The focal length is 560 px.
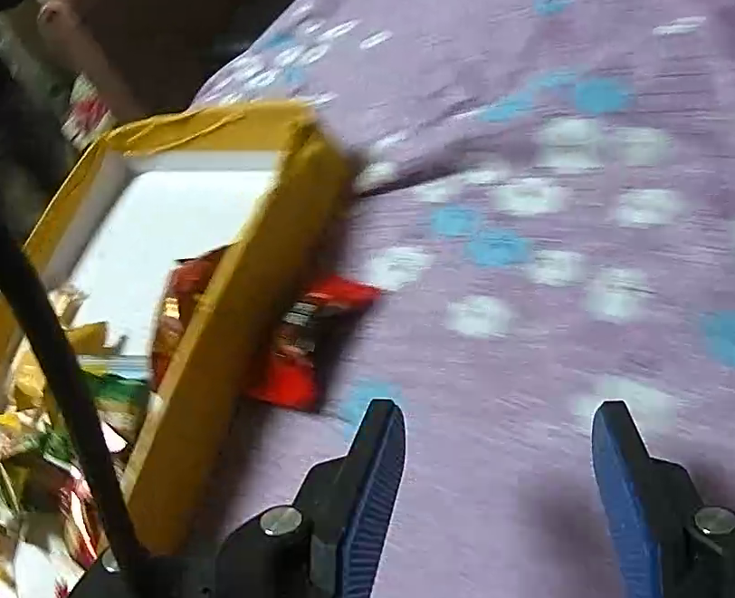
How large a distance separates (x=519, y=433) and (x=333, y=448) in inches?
2.67

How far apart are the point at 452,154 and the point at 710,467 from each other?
0.163 metres

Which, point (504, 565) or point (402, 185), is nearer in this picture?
point (504, 565)

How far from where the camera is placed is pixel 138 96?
115.7 cm

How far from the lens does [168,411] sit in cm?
19.4

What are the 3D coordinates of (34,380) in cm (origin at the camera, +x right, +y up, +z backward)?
(-18.6, -4.5, -26.5)

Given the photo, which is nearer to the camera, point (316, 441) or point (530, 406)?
point (530, 406)

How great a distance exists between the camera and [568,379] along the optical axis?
164 millimetres

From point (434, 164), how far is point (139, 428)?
0.596 ft

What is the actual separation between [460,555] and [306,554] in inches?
3.48

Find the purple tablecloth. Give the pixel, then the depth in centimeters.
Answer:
[684, 220], 16.7 centimeters

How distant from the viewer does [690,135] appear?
0.179m

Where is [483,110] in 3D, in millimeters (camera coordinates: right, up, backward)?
(49, 83, -233)

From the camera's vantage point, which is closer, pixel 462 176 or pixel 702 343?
pixel 702 343

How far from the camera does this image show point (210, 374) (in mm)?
210

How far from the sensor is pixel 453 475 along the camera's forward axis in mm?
167

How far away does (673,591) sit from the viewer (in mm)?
61

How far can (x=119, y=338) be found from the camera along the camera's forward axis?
0.295 m
